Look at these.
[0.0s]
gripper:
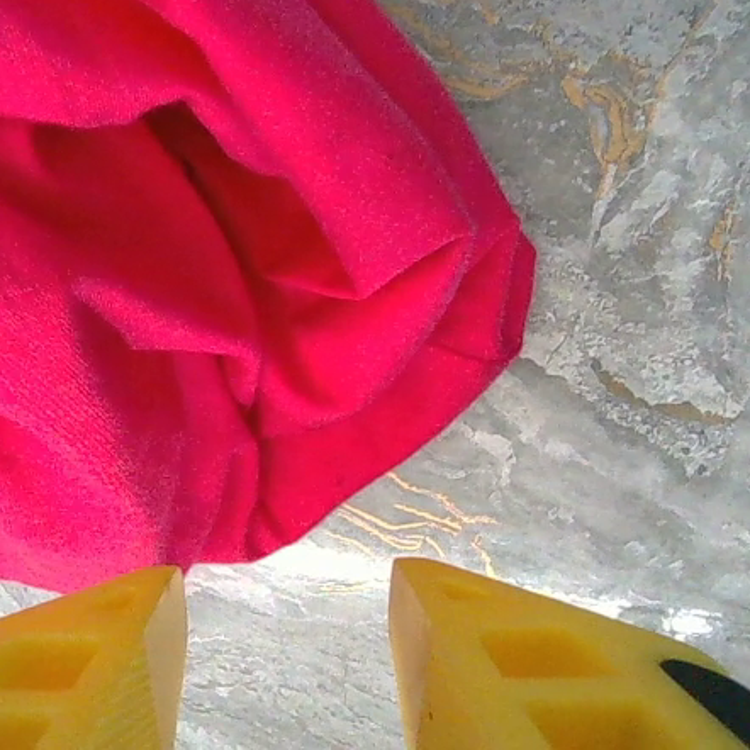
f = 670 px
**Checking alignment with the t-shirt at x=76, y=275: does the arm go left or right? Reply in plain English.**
Hmm, left.

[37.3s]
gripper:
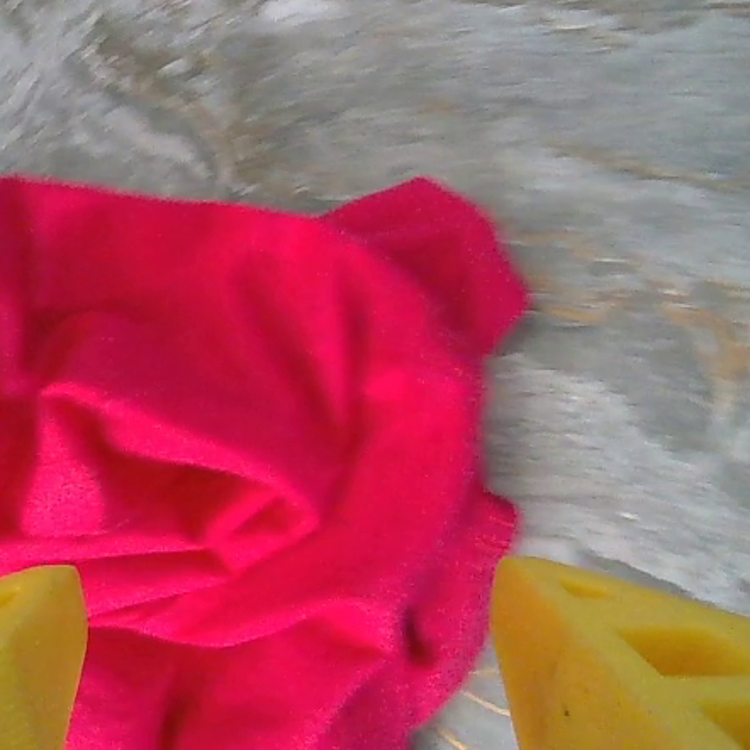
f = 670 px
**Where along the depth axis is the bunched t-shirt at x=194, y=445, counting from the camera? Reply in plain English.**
6.7 inches.

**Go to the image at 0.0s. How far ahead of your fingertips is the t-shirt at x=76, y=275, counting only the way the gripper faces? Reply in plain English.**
Around 1.8 inches to go.

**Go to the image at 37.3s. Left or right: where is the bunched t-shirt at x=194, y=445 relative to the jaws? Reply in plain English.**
Should be left.

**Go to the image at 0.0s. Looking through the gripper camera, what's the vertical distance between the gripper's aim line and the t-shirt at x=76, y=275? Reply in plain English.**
1.2 inches up in the tool frame.

